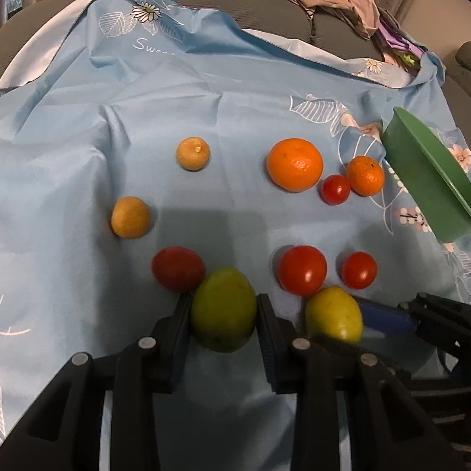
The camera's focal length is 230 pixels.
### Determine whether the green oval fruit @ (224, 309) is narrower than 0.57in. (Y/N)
N

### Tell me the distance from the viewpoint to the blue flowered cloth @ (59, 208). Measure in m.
~0.121m

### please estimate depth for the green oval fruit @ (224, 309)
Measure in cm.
~9.6cm

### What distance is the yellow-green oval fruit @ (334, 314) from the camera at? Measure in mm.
~109mm

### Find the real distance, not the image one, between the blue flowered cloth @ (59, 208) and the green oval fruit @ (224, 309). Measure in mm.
~125mm

